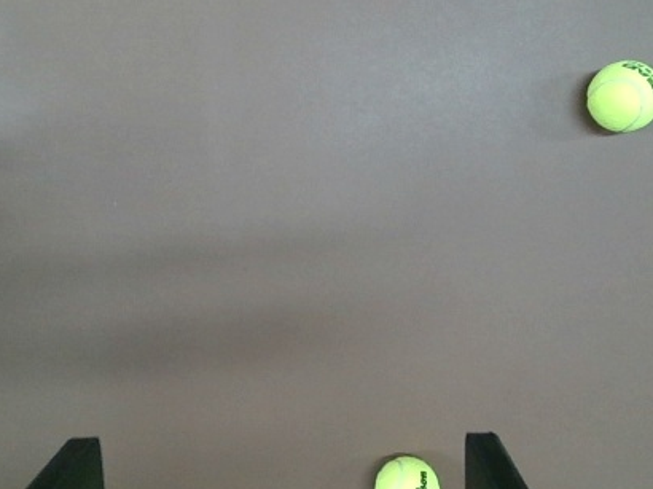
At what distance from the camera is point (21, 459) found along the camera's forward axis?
2.339 feet

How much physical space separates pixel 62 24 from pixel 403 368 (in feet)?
1.676

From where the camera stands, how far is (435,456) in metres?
0.688

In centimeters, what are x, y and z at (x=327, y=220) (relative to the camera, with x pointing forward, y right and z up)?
(65.0, 0.1, 2.6)

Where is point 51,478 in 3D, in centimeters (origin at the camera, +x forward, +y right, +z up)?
(13.6, -6.0, -5.1)

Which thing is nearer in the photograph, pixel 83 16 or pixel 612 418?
pixel 83 16

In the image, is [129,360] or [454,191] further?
[129,360]

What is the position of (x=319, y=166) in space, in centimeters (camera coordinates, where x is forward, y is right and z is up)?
(64.1, -0.8, 8.2)

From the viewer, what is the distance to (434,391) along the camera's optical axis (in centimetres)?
67.6

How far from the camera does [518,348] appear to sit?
663 millimetres

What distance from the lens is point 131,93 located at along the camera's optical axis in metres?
0.636

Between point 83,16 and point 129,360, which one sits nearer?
point 83,16

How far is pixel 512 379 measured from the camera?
670 mm

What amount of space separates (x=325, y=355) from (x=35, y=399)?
333mm

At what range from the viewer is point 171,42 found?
24.63 inches

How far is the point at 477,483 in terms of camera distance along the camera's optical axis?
149 mm

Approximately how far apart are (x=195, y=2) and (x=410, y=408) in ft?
1.594

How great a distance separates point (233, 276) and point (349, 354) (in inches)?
5.95

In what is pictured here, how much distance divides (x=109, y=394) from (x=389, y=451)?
0.319 metres

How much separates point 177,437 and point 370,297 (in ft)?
0.886

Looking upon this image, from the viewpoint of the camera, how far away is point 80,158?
0.651 meters
